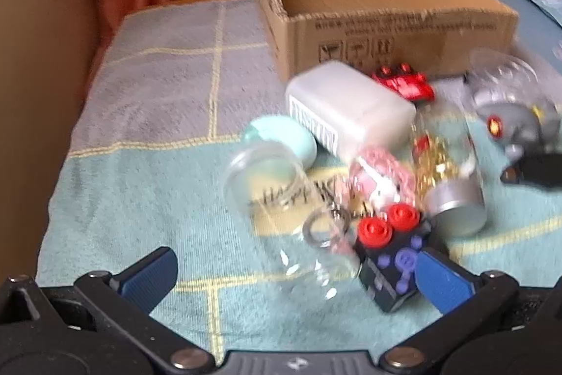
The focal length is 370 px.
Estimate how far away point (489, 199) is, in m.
0.246
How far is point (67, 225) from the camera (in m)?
0.226
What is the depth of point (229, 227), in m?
0.233
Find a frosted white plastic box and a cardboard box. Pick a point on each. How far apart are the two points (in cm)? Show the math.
Frosted white plastic box: pixel (349, 112), depth ~ 25.0 cm
Cardboard box: pixel (327, 23), depth ~ 27.5 cm
Gap across the image ~ 7.7 cm
Depth gap = 27.5 - 25.0 = 2.5 cm
Distance = sqrt(gap across the image**2 + depth gap**2) = sqrt(7.7**2 + 2.5**2) = 8.1 cm
